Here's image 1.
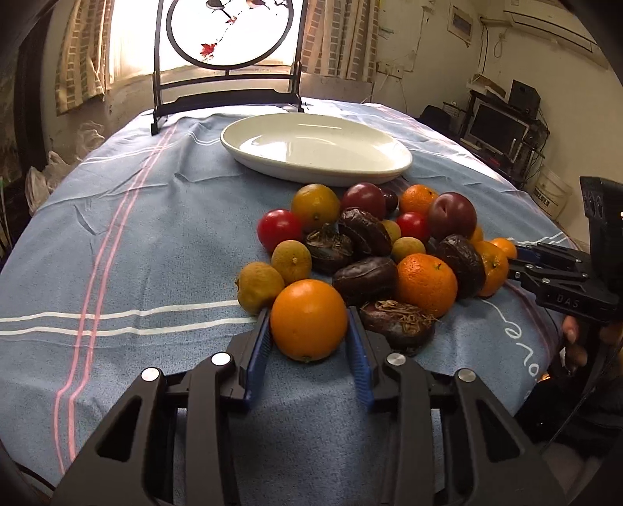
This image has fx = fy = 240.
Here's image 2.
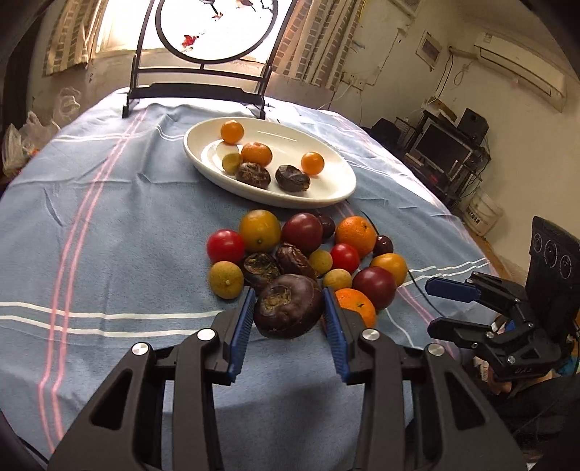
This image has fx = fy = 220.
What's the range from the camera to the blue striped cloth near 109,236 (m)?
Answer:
0.155 m.
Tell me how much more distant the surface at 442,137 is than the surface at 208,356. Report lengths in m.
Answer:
1.178 m.
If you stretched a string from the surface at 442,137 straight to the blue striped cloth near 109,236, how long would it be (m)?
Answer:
1.868 m.
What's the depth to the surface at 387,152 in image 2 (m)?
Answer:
0.638 m.
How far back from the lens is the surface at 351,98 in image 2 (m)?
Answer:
1.260 m.
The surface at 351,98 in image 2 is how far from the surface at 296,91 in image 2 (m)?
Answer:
0.410 m.
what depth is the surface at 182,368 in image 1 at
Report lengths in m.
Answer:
0.098 m.
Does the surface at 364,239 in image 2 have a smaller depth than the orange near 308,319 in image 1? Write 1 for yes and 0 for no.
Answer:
0
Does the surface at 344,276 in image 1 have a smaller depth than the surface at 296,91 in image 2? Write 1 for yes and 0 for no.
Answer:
1
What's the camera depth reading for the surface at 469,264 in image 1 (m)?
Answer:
0.124 m.
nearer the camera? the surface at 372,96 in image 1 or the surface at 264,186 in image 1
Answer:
The surface at 264,186 in image 1.
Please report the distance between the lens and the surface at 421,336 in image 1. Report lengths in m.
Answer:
0.101 m.
